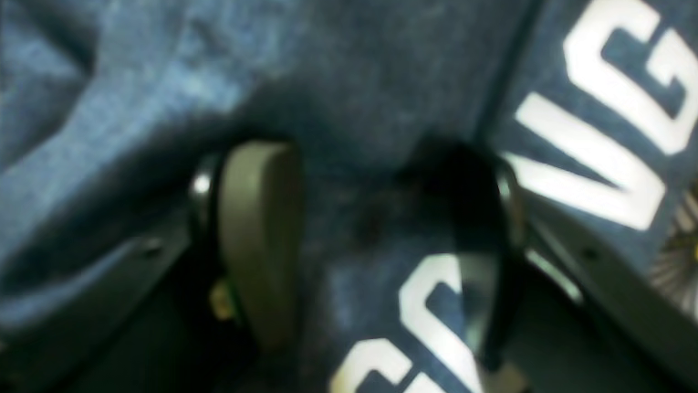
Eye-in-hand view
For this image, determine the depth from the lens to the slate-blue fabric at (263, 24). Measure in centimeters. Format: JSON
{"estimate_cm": 9.8}
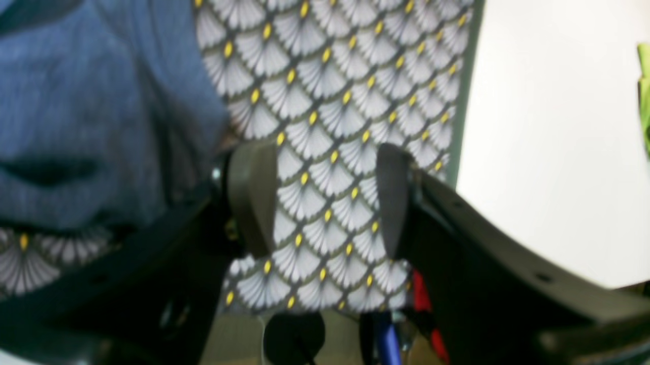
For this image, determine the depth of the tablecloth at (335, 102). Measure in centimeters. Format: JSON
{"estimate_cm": 18.6}
